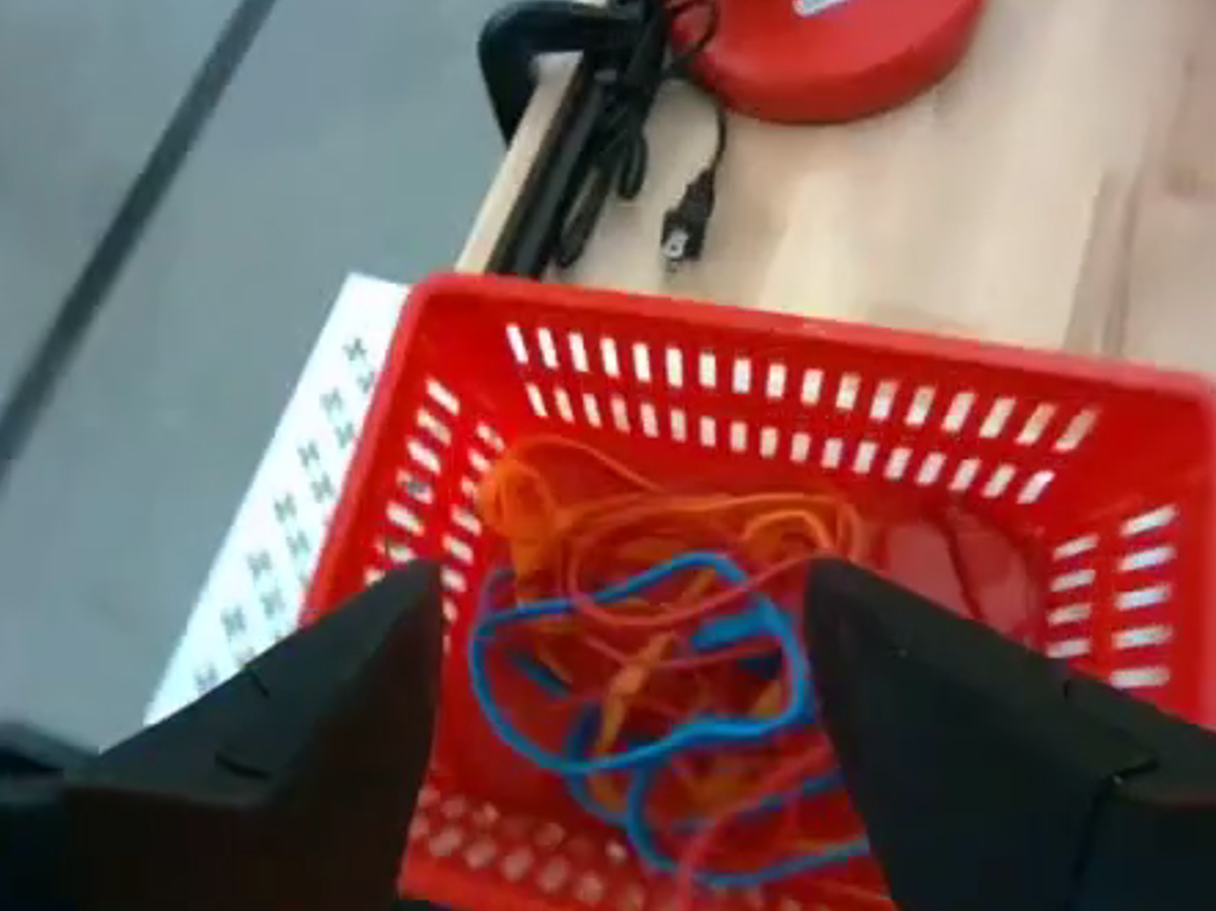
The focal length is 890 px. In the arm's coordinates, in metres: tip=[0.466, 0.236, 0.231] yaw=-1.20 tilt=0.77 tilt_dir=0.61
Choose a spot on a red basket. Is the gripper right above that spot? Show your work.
Red basket: at (975, 571)
Where the gripper would land: (687, 678)
Error right in the image ≈ 0.062 m
Error up in the image ≈ 0.023 m
Image right, in the arm's axes = (cos(yaw), sin(yaw)) = (cos(-1.20), sin(-1.20)) = (0.362, -0.932)
Image up, in the arm's axes = (-sin(yaw), cos(yaw)) = (0.932, 0.362)
Move = error right * image right + error up * image up = 0.062 * (0.362, -0.932) + 0.023 * (0.932, 0.362) = (0.044, -0.049) m
Target = tip + move = (0.466, 0.236) + (0.044, -0.049) = (0.510, 0.187) m
Distance to move = sqrt(0.044^2 + (-0.049)^2) = 0.066 m
Lined up (within 0.02 m)? 0.066 >= 0.02, so no
